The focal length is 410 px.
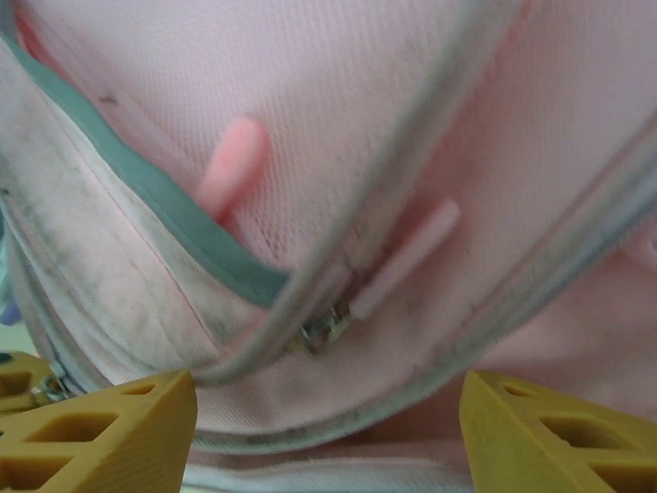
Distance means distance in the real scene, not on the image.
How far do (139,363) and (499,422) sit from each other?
89 millimetres

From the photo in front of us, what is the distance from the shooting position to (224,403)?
0.350 ft

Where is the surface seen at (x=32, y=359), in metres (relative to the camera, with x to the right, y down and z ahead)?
(-0.105, 0.041, 0.143)

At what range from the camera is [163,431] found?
7.9 centimetres

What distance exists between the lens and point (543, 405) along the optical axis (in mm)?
74

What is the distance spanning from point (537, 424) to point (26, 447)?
82 mm

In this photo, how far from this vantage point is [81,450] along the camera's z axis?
2.38 inches

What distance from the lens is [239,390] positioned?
0.345ft

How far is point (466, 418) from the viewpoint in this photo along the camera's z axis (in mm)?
92

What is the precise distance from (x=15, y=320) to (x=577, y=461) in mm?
483

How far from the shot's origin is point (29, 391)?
0.14 meters

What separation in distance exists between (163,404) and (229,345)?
0.02 metres

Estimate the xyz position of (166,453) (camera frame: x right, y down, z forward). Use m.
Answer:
(-0.032, 0.042, 0.081)

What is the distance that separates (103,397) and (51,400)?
0.08 meters

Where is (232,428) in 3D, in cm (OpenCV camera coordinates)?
(-2.5, 5.0, 10.9)

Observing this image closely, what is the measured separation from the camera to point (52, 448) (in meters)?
0.06

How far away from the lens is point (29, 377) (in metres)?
0.14

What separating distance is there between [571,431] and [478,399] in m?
0.02
